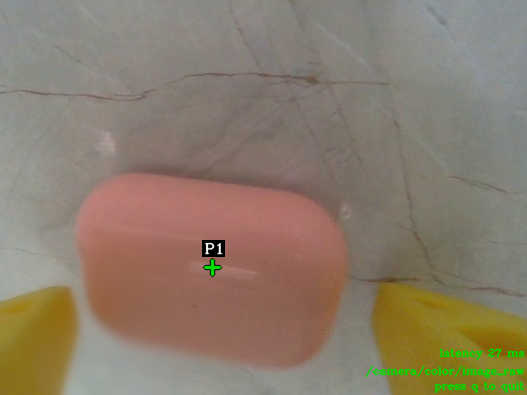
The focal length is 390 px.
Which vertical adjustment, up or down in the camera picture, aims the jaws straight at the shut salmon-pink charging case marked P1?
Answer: up
